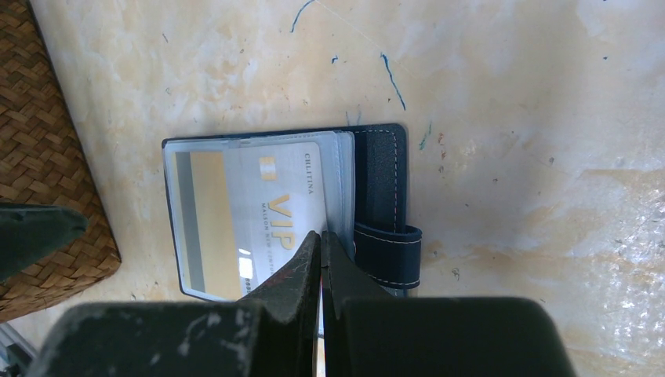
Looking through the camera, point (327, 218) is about 15 cm away.
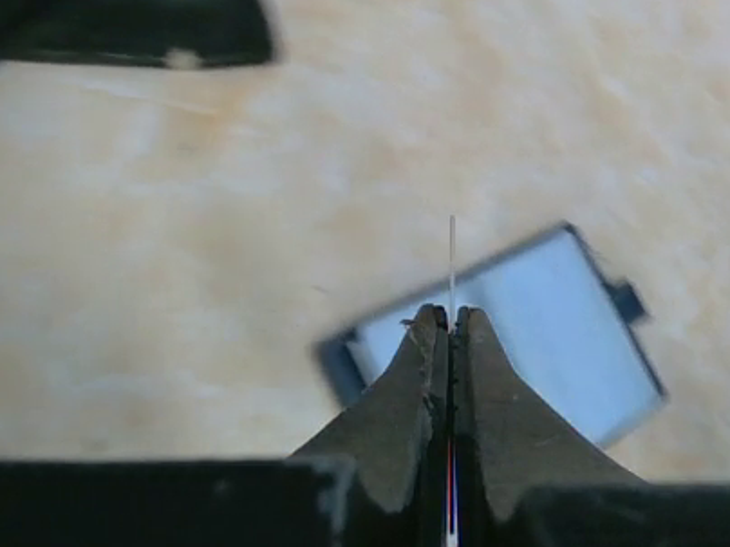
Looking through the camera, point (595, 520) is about 3 cm away.
